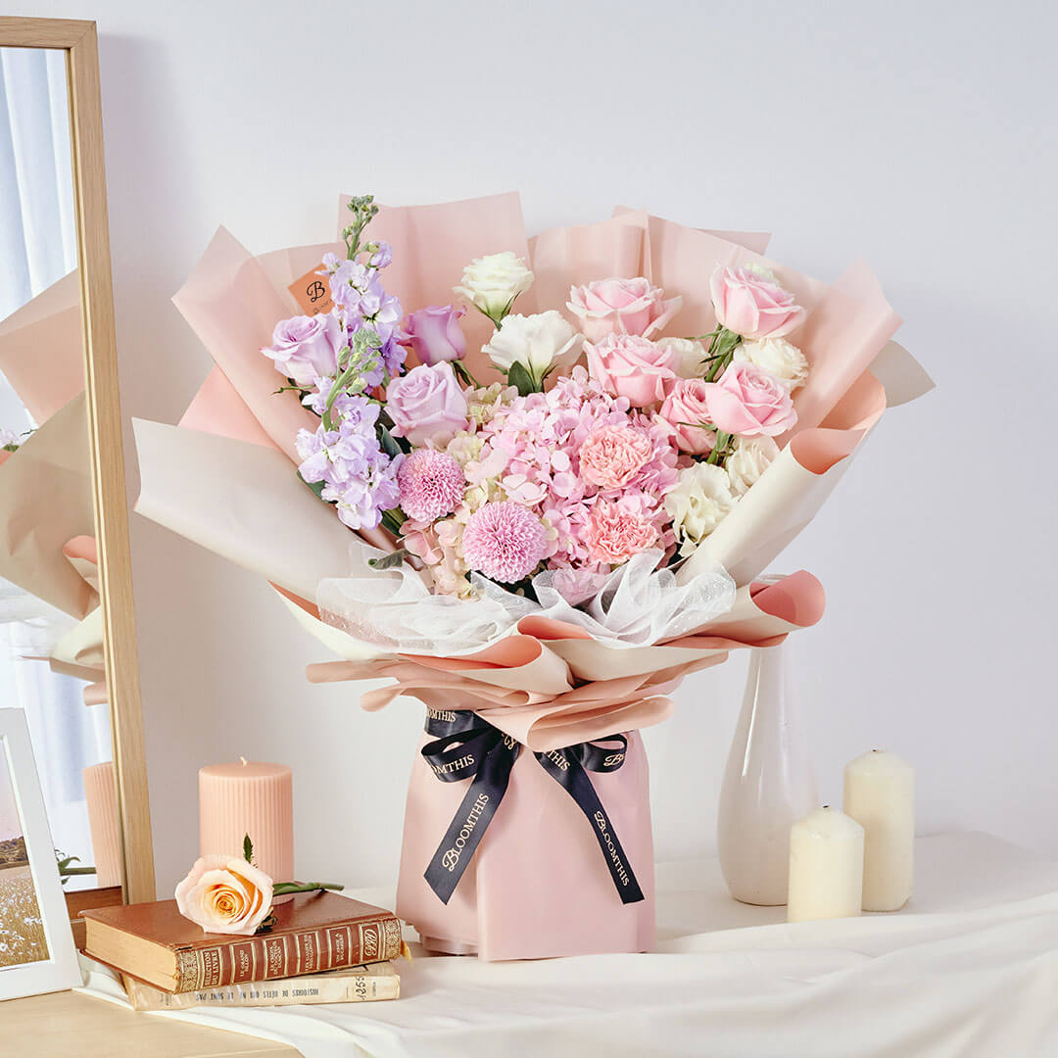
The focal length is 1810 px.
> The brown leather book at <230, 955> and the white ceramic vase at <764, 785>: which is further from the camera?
white ceramic vase
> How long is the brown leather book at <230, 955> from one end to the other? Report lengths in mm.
194
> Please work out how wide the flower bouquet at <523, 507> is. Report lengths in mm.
485
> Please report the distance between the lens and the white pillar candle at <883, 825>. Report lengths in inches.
50.9
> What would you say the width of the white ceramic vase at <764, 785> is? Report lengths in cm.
6.6
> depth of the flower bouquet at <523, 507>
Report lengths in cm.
112.7
